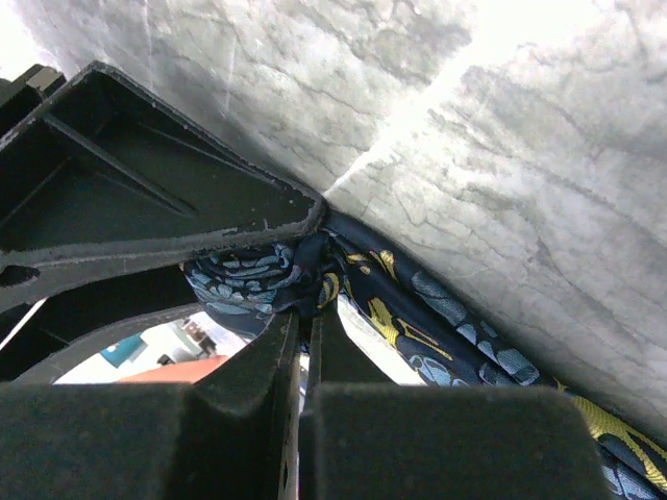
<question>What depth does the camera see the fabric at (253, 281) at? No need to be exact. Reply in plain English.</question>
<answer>Depth: 133 mm.</answer>
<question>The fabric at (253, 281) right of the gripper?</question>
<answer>nope</answer>
